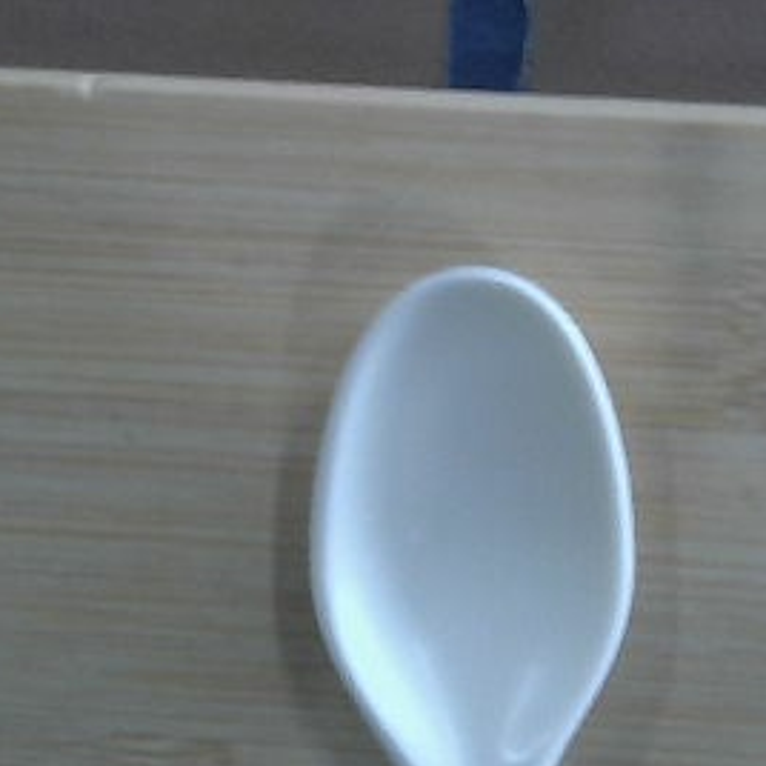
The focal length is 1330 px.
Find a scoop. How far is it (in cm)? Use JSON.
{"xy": [473, 530], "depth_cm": 13.9}
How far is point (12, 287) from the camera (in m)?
0.146
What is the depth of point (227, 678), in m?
0.148
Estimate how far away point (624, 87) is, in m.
0.157
